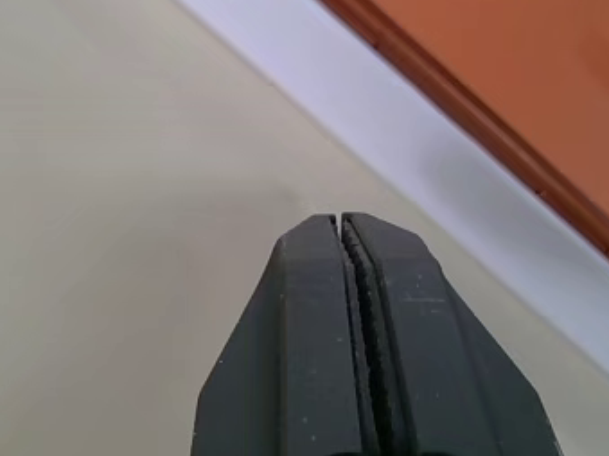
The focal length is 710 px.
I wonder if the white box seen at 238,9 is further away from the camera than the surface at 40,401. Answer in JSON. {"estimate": true}
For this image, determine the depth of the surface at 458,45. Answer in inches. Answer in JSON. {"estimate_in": 4.7}
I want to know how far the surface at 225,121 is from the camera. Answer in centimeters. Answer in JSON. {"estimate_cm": 12.4}
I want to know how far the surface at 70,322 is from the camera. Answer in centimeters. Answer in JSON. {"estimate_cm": 9.8}
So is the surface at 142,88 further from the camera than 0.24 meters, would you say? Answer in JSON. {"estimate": false}
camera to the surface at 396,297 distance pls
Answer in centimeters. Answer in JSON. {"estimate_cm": 7.2}
